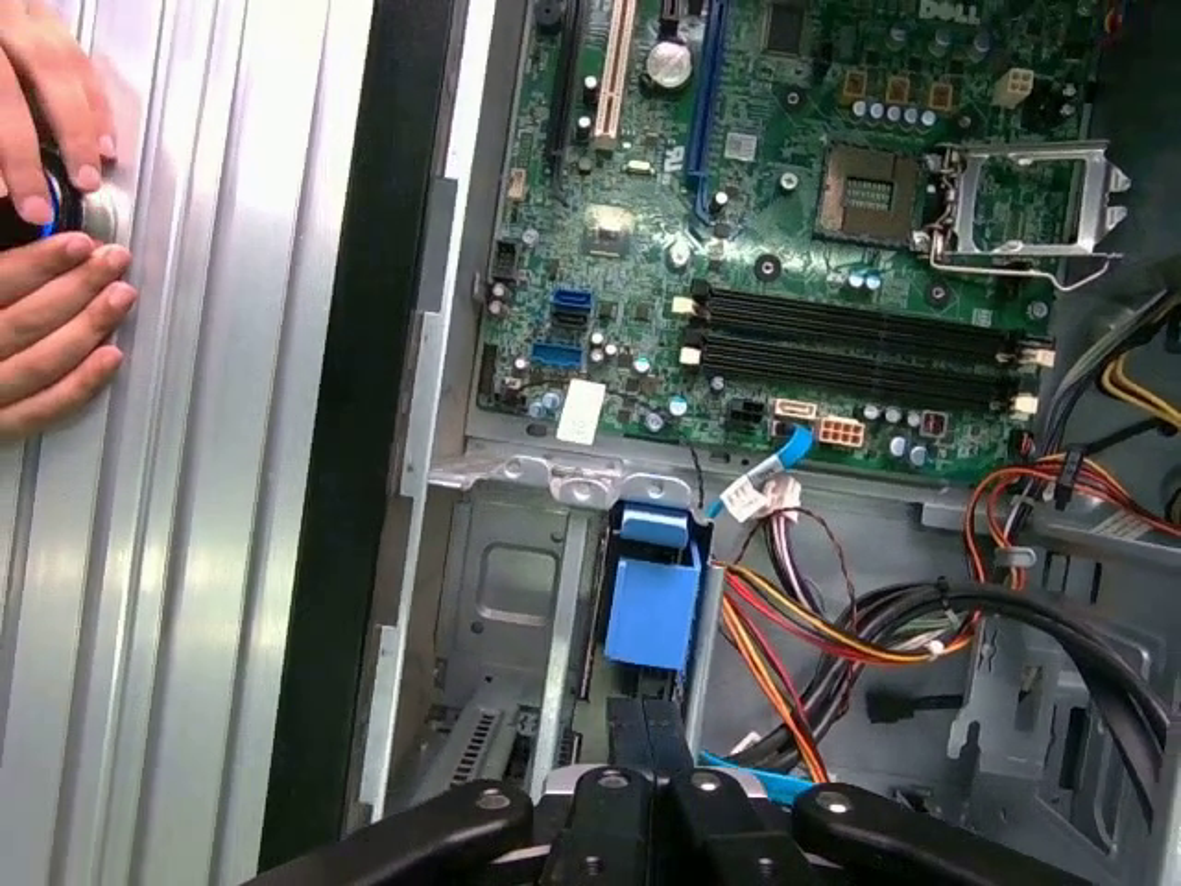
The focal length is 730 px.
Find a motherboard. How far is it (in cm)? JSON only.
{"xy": [781, 207], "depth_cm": 31.5}
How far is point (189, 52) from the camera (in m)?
0.340
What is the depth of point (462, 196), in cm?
17.2
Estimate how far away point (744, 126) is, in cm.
31.5
